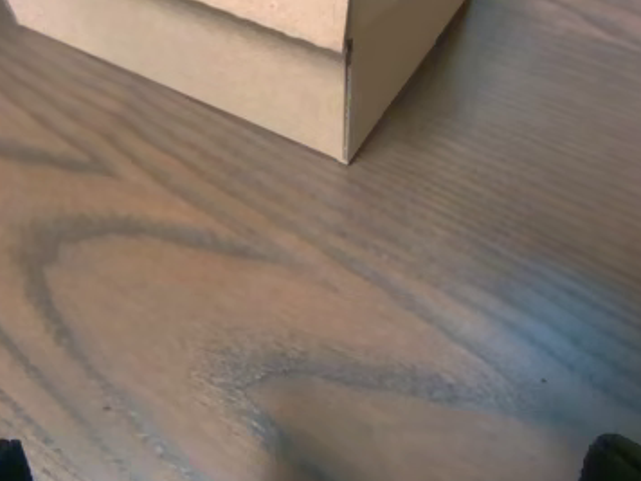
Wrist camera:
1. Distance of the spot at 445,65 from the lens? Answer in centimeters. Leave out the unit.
27.3
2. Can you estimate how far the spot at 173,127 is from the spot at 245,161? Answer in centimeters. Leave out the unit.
3.9
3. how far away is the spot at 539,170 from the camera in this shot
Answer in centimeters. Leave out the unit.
24.0
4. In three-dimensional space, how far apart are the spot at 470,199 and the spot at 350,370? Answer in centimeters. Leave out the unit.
8.6
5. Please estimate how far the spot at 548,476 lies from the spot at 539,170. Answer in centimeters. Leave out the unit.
12.0
